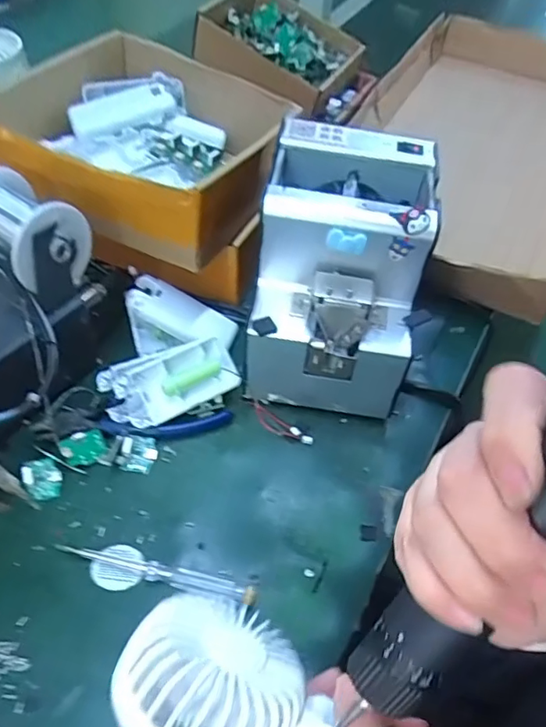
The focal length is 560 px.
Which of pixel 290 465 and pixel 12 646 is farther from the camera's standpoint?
pixel 290 465

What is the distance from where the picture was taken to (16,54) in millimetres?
791

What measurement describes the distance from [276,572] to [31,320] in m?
0.252

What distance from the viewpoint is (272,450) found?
0.446m

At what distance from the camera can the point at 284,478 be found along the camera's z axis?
427mm

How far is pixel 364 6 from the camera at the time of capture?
112.6cm

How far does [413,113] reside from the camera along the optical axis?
0.958 meters

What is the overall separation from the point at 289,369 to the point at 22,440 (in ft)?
0.694

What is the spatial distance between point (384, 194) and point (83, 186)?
23.5cm

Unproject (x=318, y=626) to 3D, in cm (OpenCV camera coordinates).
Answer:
(3.1, 18.1, 35.1)

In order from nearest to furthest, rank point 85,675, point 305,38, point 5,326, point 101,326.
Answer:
point 85,675 → point 5,326 → point 101,326 → point 305,38

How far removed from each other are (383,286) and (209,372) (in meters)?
0.153

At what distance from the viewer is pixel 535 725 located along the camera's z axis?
226mm

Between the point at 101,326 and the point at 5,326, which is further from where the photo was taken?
the point at 101,326

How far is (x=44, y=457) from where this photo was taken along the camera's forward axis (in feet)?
1.374

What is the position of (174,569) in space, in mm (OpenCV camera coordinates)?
(-68, 143, 363)

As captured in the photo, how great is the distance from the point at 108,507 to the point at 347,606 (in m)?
0.190

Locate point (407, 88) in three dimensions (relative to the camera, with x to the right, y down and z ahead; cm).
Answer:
(19.8, -38.5, 90.6)

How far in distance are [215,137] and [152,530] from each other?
1.225 feet

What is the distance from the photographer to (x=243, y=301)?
550mm

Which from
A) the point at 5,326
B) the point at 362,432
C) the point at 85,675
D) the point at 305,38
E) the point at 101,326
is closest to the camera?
the point at 85,675

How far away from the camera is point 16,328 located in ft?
1.374

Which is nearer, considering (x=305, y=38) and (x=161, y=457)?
(x=161, y=457)
